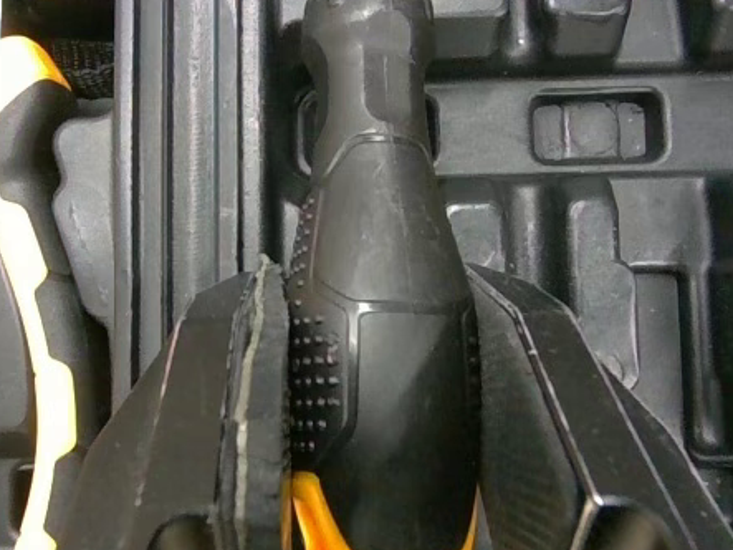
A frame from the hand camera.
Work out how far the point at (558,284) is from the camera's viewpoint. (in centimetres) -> Its depth is about 11.7 cm.
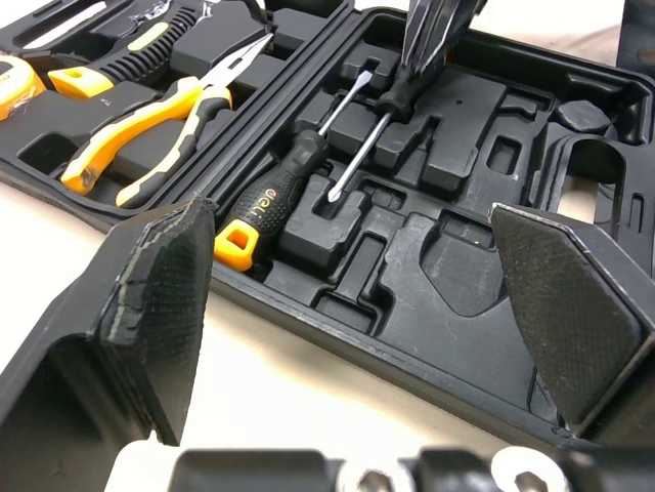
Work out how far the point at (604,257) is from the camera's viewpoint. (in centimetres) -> Its depth is about 6.6 cm.
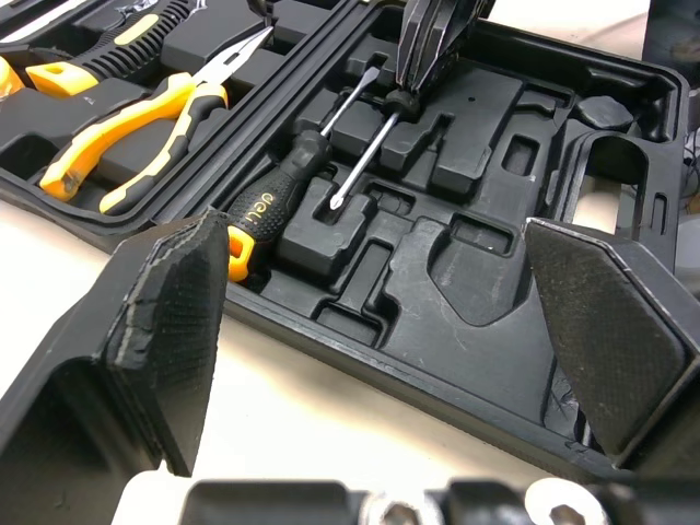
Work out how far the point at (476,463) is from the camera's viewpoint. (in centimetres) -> Its depth is about 15.9 cm.
